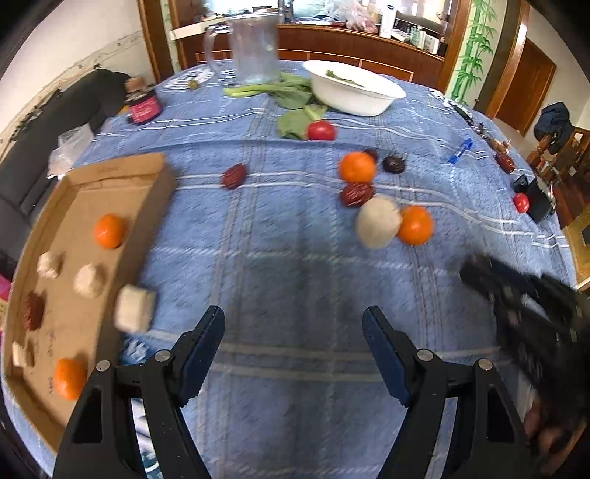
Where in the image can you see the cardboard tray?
[74, 295]

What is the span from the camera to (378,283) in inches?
6.30

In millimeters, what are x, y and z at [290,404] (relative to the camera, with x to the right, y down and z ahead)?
(-2, 99, 119)

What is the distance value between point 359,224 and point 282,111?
0.214 meters

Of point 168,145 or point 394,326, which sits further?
point 168,145

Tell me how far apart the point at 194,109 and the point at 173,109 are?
5.1 cm

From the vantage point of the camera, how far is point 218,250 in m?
0.171

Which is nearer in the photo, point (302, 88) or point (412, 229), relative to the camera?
point (412, 229)

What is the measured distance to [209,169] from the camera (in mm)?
217

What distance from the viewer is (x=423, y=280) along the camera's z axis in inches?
6.34

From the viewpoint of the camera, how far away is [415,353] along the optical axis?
0.070 m

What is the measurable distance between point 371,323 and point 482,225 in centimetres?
21.1

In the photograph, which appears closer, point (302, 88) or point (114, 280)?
point (114, 280)

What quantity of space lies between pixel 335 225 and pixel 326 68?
0.949ft

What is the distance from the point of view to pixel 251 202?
0.195m

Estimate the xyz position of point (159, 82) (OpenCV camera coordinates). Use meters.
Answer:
(-0.831, -1.021, 0.926)

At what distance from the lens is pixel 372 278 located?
162 millimetres

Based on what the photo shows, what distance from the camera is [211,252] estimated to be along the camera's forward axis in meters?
0.170
